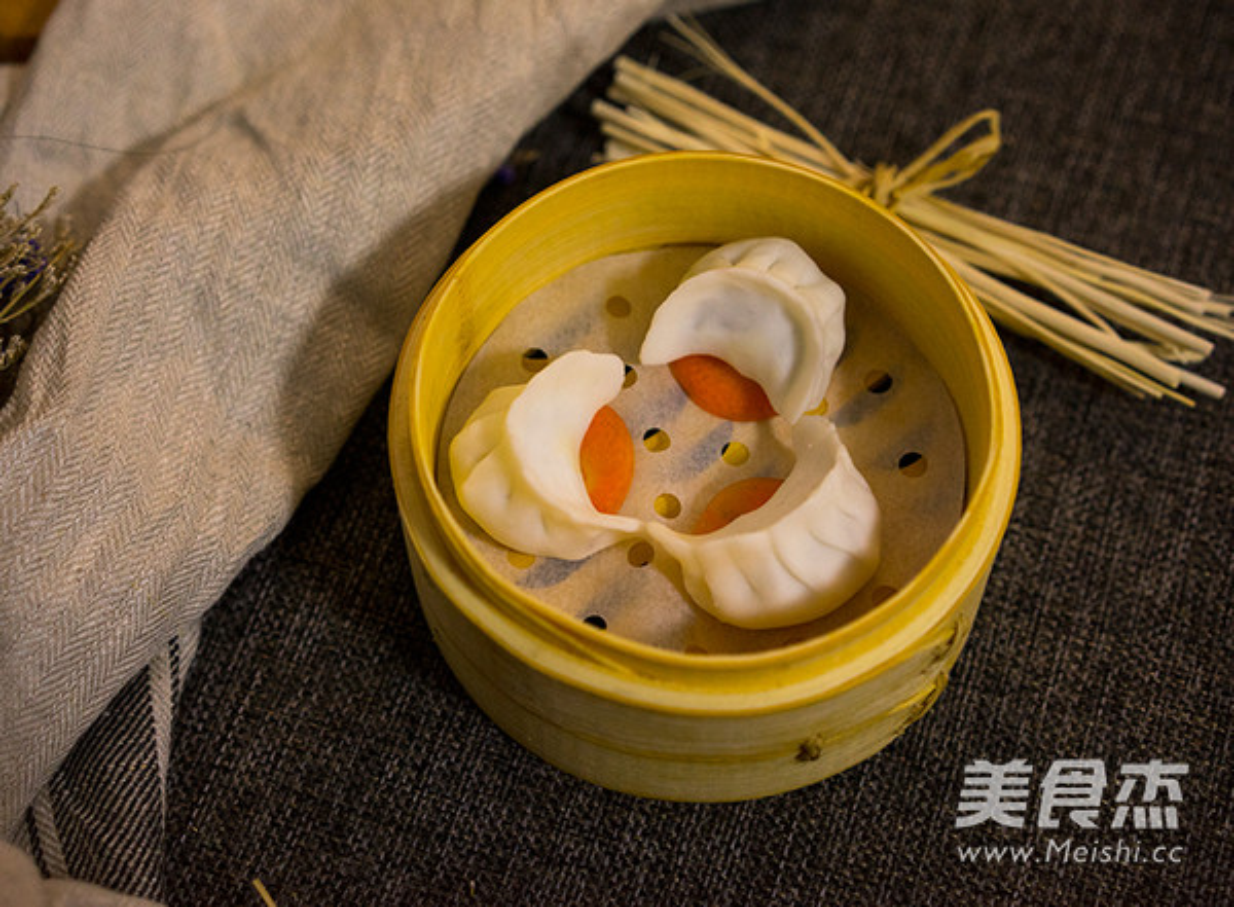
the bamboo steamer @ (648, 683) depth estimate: 48.4 centimetres
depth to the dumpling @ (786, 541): 50.4 centimetres
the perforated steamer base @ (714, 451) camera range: 56.0 centimetres
